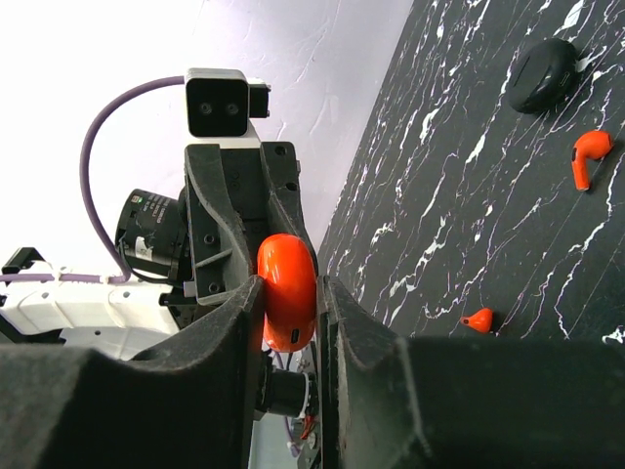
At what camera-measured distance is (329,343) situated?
9.7cm

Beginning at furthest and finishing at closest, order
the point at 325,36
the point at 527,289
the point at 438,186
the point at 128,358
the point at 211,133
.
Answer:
the point at 325,36 → the point at 128,358 → the point at 438,186 → the point at 211,133 → the point at 527,289

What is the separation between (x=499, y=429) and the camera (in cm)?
3.0

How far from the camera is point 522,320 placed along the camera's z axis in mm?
233

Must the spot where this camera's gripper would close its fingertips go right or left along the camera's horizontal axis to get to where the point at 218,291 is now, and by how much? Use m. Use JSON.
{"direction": "left", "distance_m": 0.047}

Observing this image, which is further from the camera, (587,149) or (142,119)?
(142,119)

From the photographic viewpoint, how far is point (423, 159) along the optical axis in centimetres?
43.0

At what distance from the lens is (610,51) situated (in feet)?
0.74

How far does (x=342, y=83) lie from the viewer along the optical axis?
685 millimetres

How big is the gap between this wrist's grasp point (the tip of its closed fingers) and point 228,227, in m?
0.06

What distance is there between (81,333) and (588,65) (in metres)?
0.53

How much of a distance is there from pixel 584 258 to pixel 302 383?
16.59 inches

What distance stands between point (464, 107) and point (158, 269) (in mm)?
322

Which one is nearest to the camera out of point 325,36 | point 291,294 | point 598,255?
point 291,294

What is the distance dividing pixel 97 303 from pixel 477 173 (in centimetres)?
36.8

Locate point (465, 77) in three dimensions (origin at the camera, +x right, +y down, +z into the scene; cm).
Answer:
(15.5, -16.3, 38.8)

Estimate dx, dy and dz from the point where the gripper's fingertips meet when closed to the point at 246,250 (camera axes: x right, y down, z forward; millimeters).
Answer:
(-23, -11, 28)

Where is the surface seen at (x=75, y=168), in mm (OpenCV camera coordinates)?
(-428, -125, 686)

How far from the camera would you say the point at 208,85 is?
247 millimetres

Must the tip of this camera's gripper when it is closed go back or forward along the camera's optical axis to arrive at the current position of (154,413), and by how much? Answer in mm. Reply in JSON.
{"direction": "back", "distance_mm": 103}

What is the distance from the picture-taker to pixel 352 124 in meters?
0.71

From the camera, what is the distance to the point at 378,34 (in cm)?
66.0

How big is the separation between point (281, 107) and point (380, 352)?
26.51 inches

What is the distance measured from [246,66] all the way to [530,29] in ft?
1.56

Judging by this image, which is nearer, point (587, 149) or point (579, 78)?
point (587, 149)

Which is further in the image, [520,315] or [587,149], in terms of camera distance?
[520,315]

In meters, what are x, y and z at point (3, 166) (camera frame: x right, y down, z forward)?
(-0.543, -0.125, 0.666)
